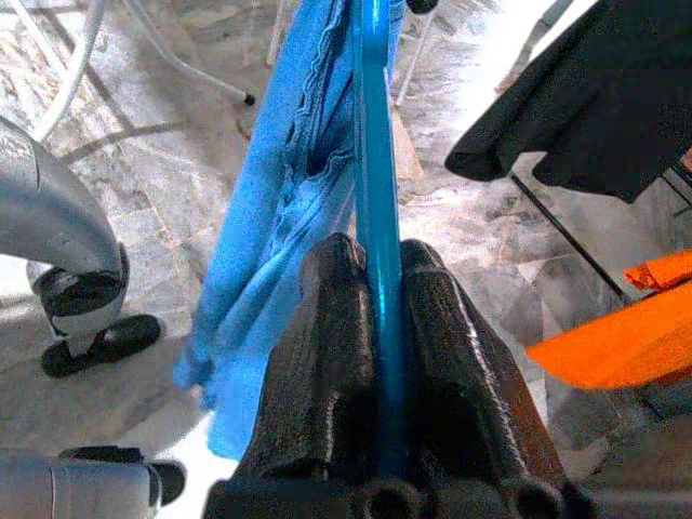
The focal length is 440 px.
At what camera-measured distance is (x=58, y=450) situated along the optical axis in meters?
0.65

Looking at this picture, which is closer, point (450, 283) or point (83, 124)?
point (450, 283)

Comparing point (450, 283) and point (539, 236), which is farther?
point (539, 236)

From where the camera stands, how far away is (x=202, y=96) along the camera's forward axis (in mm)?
1070

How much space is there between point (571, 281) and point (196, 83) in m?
1.09

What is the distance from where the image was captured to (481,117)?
2.356ft

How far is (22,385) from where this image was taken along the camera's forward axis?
2.185 feet

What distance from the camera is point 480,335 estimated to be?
0.07 metres

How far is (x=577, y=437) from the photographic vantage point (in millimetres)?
948

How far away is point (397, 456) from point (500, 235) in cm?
117.3

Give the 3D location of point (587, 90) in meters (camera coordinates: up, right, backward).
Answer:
(0.247, 0.362, -0.653)

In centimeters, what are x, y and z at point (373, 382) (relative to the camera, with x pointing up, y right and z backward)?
(-1.7, 0.4, -6.0)

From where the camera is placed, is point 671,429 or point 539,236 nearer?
point 671,429

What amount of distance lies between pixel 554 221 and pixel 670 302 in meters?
0.63

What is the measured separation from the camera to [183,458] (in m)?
0.70

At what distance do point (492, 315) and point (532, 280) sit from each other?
17.8cm

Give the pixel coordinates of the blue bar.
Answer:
(374,161)

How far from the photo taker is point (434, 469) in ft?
0.20
